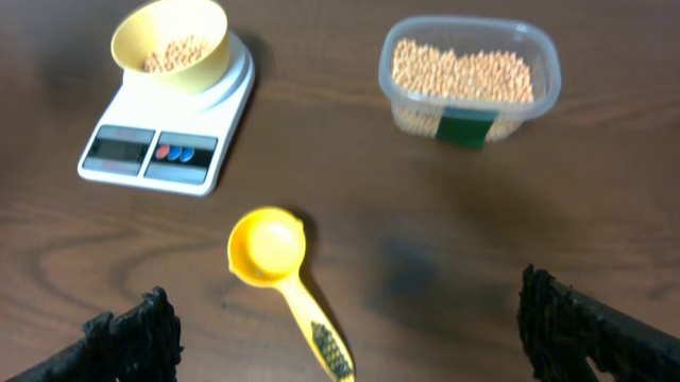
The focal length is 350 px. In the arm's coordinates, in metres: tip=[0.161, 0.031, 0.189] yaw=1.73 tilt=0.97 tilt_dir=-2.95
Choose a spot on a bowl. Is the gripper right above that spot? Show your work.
Bowl: pixel (166, 20)
Going straight down, the gripper lands at: (348, 365)
Error right in the picture ≈ -0.202 m
Error up in the picture ≈ 0.340 m
Picture right, in the arm's axes = (cos(yaw), sin(yaw)) = (cos(1.73), sin(1.73)) = (-0.159, 0.987)
Picture up, in the arm's axes = (-sin(yaw), cos(yaw)) = (-0.987, -0.159)
Move = error right × picture right + error up × picture up = -0.202 × (-0.159, 0.987) + 0.340 × (-0.987, -0.159) = (-0.303, -0.253) m
New position = tip + move = (0.161, 0.031) + (-0.303, -0.253) = (-0.142, -0.222) m
Length of the move = √((-0.303)² + (-0.253)²) = 0.395 m
Lined up (within 0.02 m)? 0.395 ≥ 0.02, so no
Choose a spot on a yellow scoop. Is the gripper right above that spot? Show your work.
Yellow scoop: pixel (266, 249)
Going straight down, the gripper lands at: (348, 365)
Error right in the picture ≈ -0.072 m
Error up in the picture ≈ 0.092 m
Picture right, in the arm's axes = (cos(yaw), sin(yaw)) = (cos(1.73), sin(1.73)) = (-0.159, 0.987)
Picture up, in the arm's axes = (-sin(yaw), cos(yaw)) = (-0.987, -0.159)
Move = error right × picture right + error up × picture up = -0.072 × (-0.159, 0.987) + 0.092 × (-0.987, -0.159) = (-0.079, -0.086) m
New position = tip + move = (0.161, 0.031) + (-0.079, -0.086) = (0.082, -0.055) m
Length of the move = √((-0.079)² + (-0.086)²) = 0.117 m
Lined up (within 0.02 m)? 0.117 ≥ 0.02, so no
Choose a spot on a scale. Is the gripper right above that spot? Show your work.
Scale: pixel (156, 148)
Going straight down, the gripper lands at: (348, 365)
Error right in the picture ≈ -0.200 m
Error up in the picture ≈ 0.201 m
Picture right, in the arm's axes = (cos(yaw), sin(yaw)) = (cos(1.73), sin(1.73)) = (-0.159, 0.987)
Picture up, in the arm's axes = (-sin(yaw), cos(yaw)) = (-0.987, -0.159)
Move = error right × picture right + error up × picture up = -0.200 × (-0.159, 0.987) + 0.201 × (-0.987, -0.159) = (-0.167, -0.229) m
New position = tip + move = (0.161, 0.031) + (-0.167, -0.229) = (-0.006, -0.198) m
Length of the move = √((-0.167)² + (-0.229)²) = 0.283 m
Lined up (within 0.02 m)? 0.283 ≥ 0.02, so no
